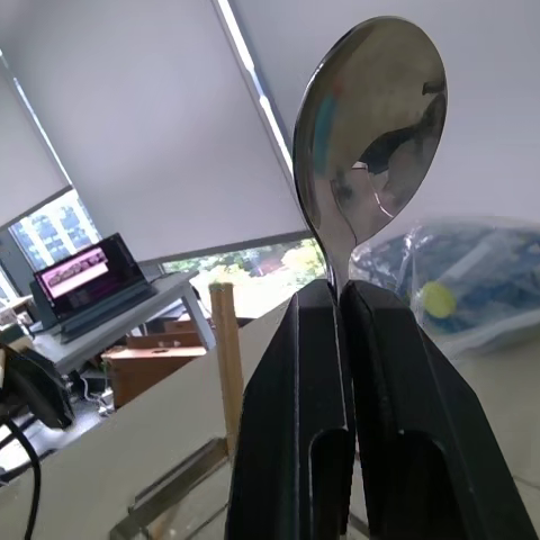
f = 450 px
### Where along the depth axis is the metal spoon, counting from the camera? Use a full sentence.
In camera coordinates, the metal spoon has a depth of 10.5 centimeters.

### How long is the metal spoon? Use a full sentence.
Physically, the metal spoon is about 5.4 centimeters in length.

